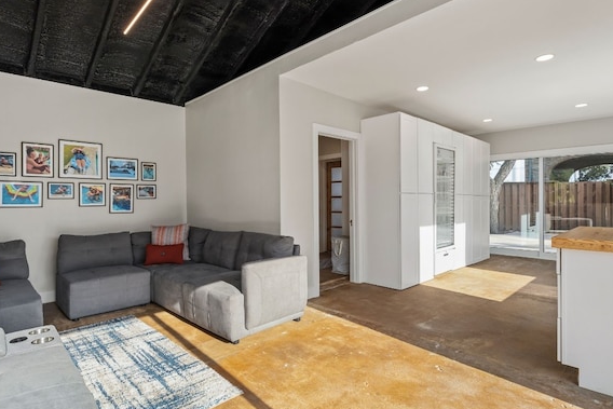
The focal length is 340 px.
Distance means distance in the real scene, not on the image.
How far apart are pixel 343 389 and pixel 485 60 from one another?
3.53 metres

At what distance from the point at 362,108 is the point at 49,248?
4659mm

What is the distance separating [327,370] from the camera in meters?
2.49

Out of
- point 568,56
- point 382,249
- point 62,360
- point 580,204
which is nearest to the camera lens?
point 62,360

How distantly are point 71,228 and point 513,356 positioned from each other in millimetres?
5118

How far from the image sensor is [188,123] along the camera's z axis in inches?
219

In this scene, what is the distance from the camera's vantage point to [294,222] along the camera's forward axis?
13.7 ft

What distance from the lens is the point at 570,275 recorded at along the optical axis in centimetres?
232

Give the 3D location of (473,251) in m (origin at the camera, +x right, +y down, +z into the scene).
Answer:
(3.11, 0.89, 6.50)

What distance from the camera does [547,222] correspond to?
6987 mm

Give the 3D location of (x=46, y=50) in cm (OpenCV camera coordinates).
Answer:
(-300, -178, 393)

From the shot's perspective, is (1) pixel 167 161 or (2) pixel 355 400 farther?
(1) pixel 167 161

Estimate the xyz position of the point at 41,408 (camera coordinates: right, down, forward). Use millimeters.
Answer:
(-1101, 847, 1401)

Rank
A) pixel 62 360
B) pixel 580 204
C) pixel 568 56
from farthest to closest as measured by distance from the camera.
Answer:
pixel 580 204, pixel 568 56, pixel 62 360

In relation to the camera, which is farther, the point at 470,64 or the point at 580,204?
the point at 580,204

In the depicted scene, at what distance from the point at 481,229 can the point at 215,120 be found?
5444 mm

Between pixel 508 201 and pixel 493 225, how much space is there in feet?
1.97

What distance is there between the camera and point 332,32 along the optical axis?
3.41m

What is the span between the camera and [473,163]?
6.57m

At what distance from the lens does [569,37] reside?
3217 mm

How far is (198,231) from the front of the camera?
15.4ft

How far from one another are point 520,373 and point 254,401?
6.14 ft

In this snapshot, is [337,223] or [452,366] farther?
[337,223]
